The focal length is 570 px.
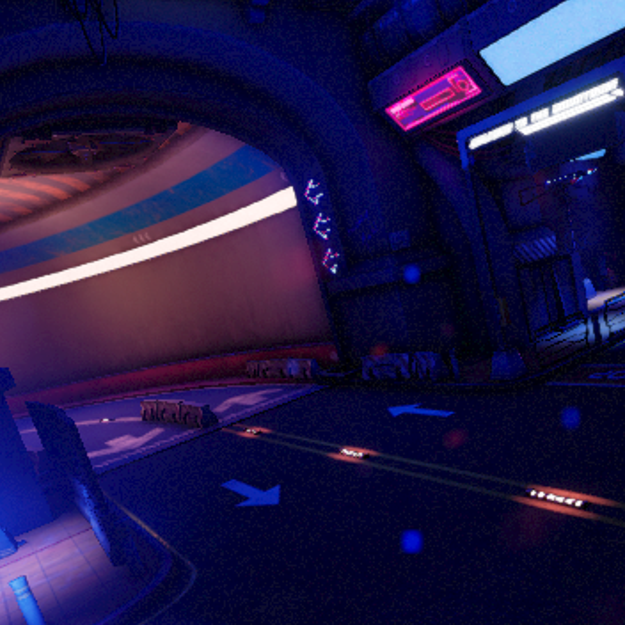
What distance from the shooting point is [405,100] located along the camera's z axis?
2010 centimetres

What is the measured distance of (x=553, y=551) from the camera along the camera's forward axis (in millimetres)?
7266

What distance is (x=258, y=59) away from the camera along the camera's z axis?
65.8 ft

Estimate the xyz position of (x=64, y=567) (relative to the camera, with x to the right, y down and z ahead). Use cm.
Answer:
(-480, 510, 1168)

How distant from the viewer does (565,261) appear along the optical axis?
73.5 feet

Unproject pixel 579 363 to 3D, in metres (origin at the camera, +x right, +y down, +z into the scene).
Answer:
(8.43, 1.57, 16.70)

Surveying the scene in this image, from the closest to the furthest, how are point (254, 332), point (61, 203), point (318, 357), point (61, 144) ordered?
point (61, 144), point (318, 357), point (254, 332), point (61, 203)

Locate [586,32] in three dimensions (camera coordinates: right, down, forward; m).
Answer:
(7.14, -7.15, 14.71)

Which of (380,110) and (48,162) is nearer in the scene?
(380,110)

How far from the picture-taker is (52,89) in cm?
1903

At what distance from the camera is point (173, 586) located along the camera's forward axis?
982 cm

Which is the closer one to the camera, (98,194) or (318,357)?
(318,357)

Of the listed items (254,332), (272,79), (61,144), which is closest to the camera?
(272,79)

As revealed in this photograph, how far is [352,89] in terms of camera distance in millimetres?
21097

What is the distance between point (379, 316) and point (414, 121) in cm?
708

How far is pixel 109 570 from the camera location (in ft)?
35.6

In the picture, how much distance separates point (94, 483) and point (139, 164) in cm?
1949

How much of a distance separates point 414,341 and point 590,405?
29.3 ft

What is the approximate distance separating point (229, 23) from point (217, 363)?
1949 centimetres

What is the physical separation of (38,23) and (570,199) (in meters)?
23.4

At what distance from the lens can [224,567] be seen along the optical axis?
32.7 ft

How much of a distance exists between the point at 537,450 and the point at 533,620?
544 cm

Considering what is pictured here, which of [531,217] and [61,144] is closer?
[531,217]
